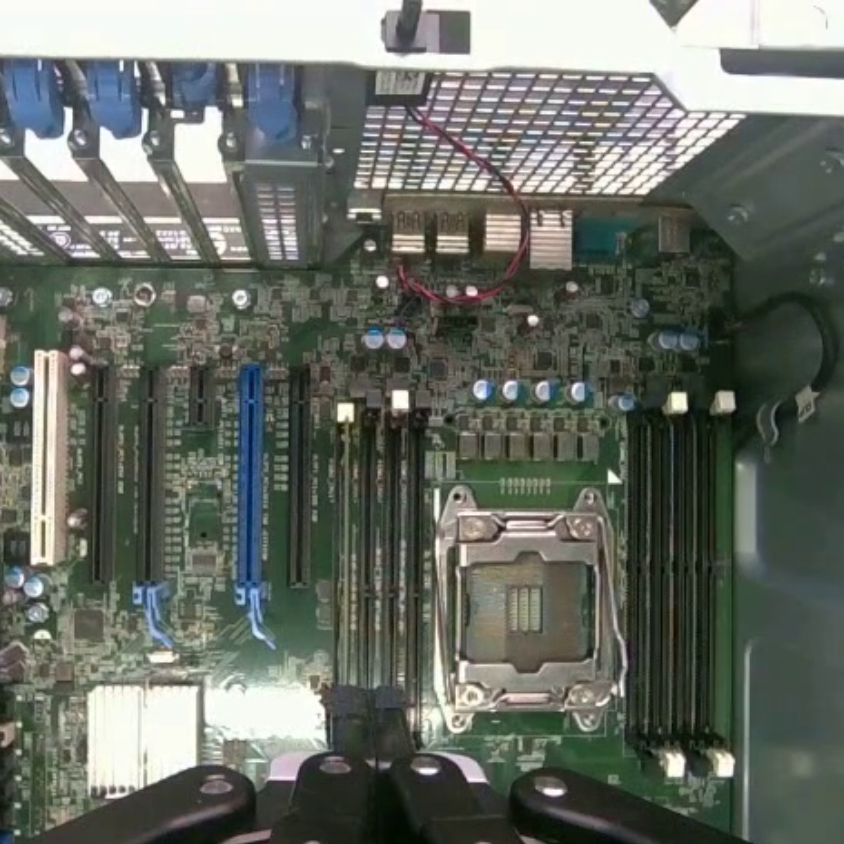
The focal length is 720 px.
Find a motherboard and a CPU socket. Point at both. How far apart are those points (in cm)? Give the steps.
Motherboard: at (278, 489), depth: about 30.1 cm
CPU socket: at (527, 639), depth: about 29.9 cm
Offset in the image plane: about 12.2 cm
Depth offset = 30.1 - 29.9 = 0.2 cm
Straight-line distance = sqrt(offset in the image plane^2 + depth offset^2) = sqrt(12.2^2 + 0.2^2) = 12.2 cm
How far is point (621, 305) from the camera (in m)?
0.307
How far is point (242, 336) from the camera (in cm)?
30.2
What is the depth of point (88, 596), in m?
0.298
